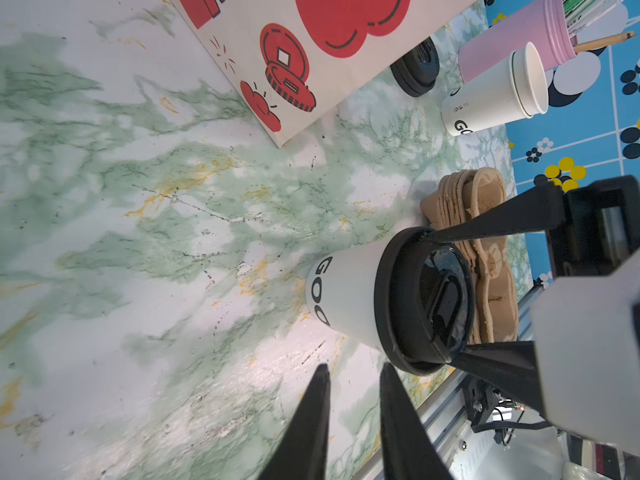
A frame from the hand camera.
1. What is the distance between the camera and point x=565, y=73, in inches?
Roughly 19.6 inches.
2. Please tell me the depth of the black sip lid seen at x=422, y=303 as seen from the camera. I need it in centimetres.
It's about 14.7 centimetres away.
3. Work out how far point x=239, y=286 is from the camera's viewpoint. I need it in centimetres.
The depth is 21.7 centimetres.
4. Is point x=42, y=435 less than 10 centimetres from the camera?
No
